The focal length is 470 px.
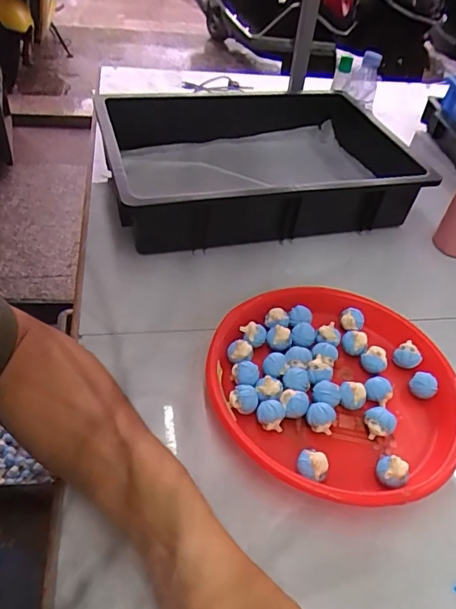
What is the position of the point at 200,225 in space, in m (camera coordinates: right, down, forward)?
(-0.037, -0.103, 0.617)

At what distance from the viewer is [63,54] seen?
2499mm

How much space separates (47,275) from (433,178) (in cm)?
130.9

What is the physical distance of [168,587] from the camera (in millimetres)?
307

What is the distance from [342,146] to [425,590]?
2.262 ft

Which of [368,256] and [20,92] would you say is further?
[20,92]

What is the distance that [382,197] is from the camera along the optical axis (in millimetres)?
643

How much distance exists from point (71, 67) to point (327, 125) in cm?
212.7

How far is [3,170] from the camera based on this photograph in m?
1.922

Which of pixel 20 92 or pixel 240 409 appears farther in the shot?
pixel 20 92

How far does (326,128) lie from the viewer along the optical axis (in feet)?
2.769

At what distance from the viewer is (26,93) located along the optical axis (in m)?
2.480

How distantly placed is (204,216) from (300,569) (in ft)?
1.323

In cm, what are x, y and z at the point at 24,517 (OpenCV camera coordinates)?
(-43.9, 45.8, 101.5)

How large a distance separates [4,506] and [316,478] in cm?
87.7

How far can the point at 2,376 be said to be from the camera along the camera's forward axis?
0.391 m

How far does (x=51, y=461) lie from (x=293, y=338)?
268 mm

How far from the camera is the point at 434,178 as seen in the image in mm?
653

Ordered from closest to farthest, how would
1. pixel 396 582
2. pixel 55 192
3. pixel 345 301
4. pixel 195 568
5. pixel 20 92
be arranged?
pixel 195 568 < pixel 396 582 < pixel 345 301 < pixel 55 192 < pixel 20 92

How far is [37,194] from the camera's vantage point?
188.6 cm

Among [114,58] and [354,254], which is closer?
[354,254]

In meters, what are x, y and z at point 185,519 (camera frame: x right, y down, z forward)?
(-0.028, 0.143, 0.315)

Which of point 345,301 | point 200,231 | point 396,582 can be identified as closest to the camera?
point 396,582
